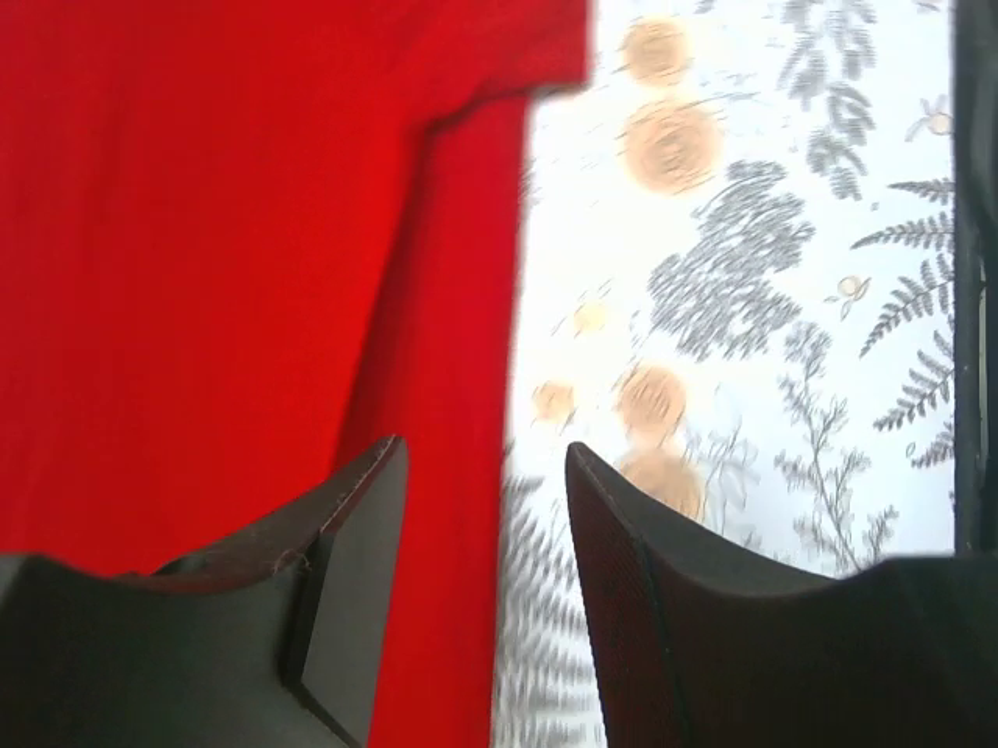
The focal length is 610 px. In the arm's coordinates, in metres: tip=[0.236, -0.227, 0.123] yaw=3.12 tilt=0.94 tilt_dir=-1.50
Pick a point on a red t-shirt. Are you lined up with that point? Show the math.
Red t-shirt: pixel (209, 156)
Spot straight below the gripper: (519, 438)
Error right in the picture ≈ -0.142 m
Error up in the picture ≈ 0.129 m
Picture right, in the arm's axes = (cos(yaw), sin(yaw)) = (cos(3.12), sin(3.12)) = (-1.000, 0.022)
Picture up, in the arm's axes = (-sin(yaw), cos(yaw)) = (-0.022, -1.000)
Move = error right × picture right + error up × picture up = -0.142 × (-1.000, 0.022) + 0.129 × (-0.022, -1.000) = (0.139, -0.132) m
New position = tip + move = (0.236, -0.227) + (0.139, -0.132) = (0.375, -0.359) m
Length of the move = √(0.139² + (-0.132)²) = 0.192 m
Lined up (within 0.02 m)? 0.192 ≥ 0.02, so no
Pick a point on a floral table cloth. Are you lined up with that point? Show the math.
Floral table cloth: pixel (736, 320)
Spot straight below the gripper: (519, 438)
Error right in the picture ≈ 0.088 m
Error up in the picture ≈ 0.048 m
Picture right, in the arm's axes = (cos(yaw), sin(yaw)) = (cos(3.12), sin(3.12)) = (-1.000, 0.022)
Picture up, in the arm's axes = (-sin(yaw), cos(yaw)) = (-0.022, -1.000)
Move = error right × picture right + error up × picture up = 0.088 × (-1.000, 0.022) + 0.048 × (-0.022, -1.000) = (-0.089, -0.046) m
New position = tip + move = (0.236, -0.227) + (-0.089, -0.046) = (0.147, -0.273) m
Length of the move = √((-0.089)² + (-0.046)²) = 0.100 m
Lined up (within 0.02 m)? 0.100 ≥ 0.02, so no
